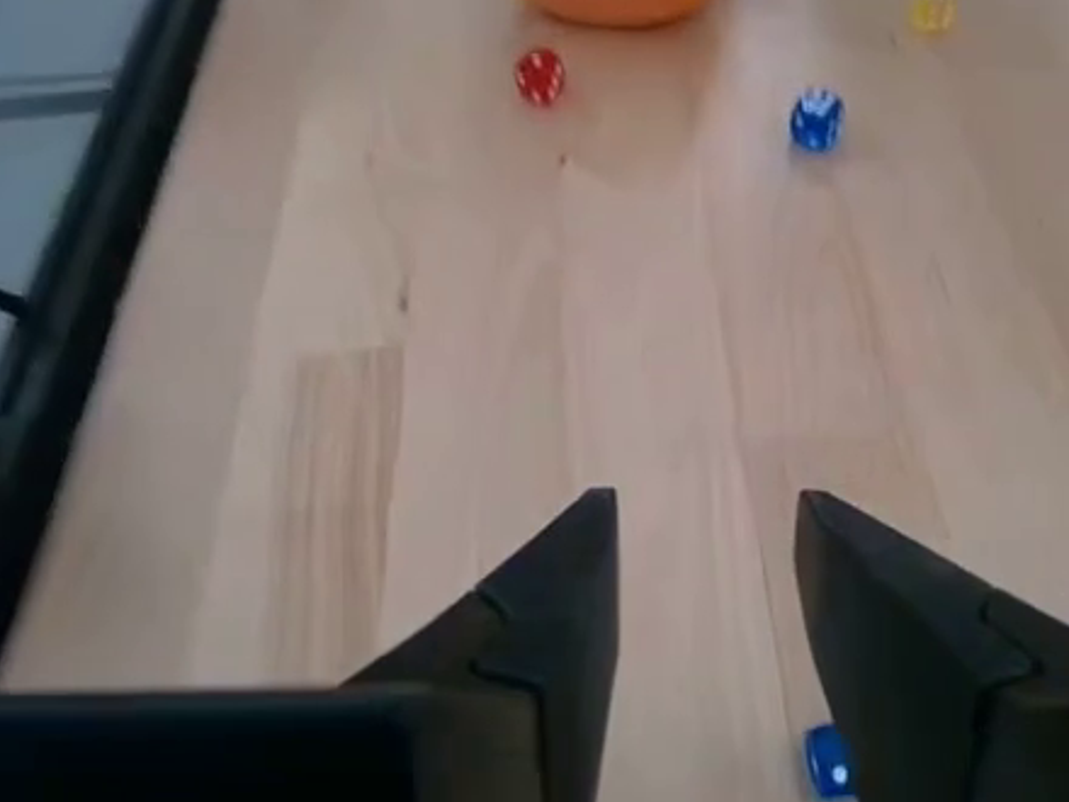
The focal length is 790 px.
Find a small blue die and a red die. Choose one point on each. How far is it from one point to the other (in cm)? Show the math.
Small blue die: pixel (822, 110), depth ≈ 25.7 cm
Red die: pixel (540, 69), depth ≈ 27.7 cm
Offset across the image ≈ 9.7 cm
Depth offset = 27.7 − 25.7 = 2.0 cm
Total distance = √(offset across the image² + depth offset²) = √(9.7² + 2.0²) = 9.9 cm
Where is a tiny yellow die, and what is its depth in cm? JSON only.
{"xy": [934, 1], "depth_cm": 29.0}
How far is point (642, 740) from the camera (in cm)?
17.4
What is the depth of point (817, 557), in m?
0.096
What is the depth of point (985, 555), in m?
0.191
